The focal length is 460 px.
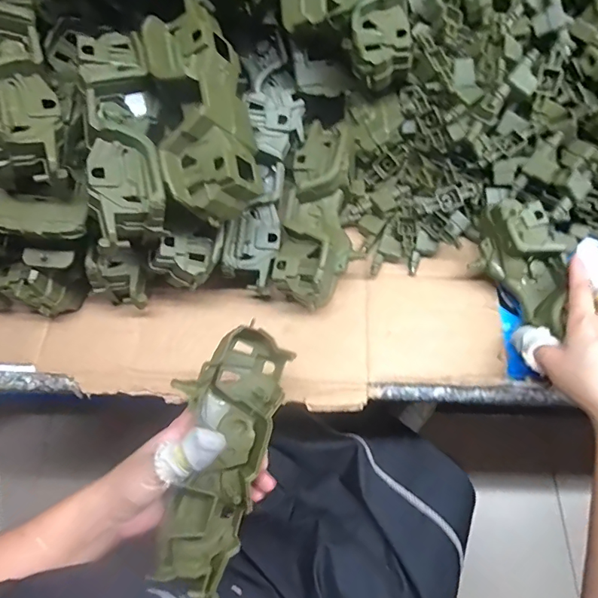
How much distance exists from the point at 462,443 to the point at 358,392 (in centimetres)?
75.6

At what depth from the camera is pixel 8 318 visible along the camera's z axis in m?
0.468

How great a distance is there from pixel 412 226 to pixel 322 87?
0.573ft

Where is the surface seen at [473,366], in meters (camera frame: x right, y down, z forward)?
(0.165, 0.063, 0.440)

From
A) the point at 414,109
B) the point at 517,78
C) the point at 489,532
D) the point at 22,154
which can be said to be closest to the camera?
the point at 22,154

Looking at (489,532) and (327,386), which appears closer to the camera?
(327,386)

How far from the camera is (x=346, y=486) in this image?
554 millimetres

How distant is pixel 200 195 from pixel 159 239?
6.5 cm

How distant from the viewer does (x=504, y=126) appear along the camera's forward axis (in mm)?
444

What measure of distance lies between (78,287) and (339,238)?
264 millimetres

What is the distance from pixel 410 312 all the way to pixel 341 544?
0.861 feet

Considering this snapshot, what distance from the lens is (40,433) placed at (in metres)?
1.187

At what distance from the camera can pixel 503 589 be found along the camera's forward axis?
925 mm

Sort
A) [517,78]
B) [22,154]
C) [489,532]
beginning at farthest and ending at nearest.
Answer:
[489,532] > [517,78] > [22,154]

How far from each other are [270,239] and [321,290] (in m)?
0.067

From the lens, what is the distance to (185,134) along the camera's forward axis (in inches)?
13.30

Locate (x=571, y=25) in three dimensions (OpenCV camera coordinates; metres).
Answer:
(0.253, -0.255, 0.420)

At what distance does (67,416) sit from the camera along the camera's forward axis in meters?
1.211

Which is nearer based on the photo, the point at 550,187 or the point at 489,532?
the point at 550,187

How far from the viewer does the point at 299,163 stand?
0.450m

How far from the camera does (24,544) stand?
32.0cm

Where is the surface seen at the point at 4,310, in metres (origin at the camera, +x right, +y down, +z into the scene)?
(-0.305, 0.011, 0.467)
